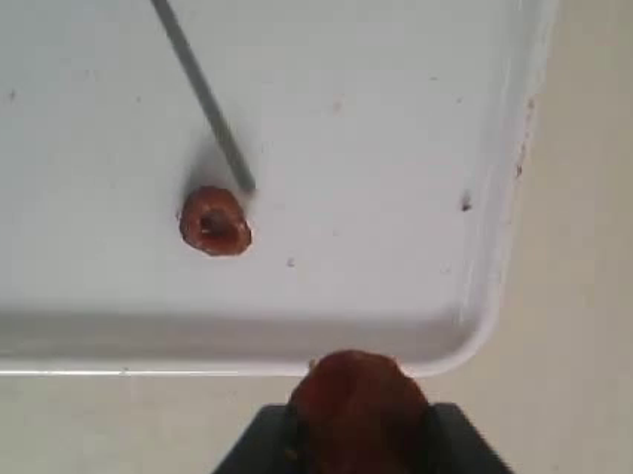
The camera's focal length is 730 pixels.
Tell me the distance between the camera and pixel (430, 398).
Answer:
30.9 cm.
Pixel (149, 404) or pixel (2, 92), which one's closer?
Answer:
Pixel (2, 92).
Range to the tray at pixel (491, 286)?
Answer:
29.5 cm.
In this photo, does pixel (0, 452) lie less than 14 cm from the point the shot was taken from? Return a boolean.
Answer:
False
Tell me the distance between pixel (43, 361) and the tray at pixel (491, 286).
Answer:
17.0 cm.
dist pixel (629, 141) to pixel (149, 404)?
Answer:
22.0 cm.
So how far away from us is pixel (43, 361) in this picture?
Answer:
25.5 cm.
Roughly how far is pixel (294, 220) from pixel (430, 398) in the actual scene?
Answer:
10.1 cm.
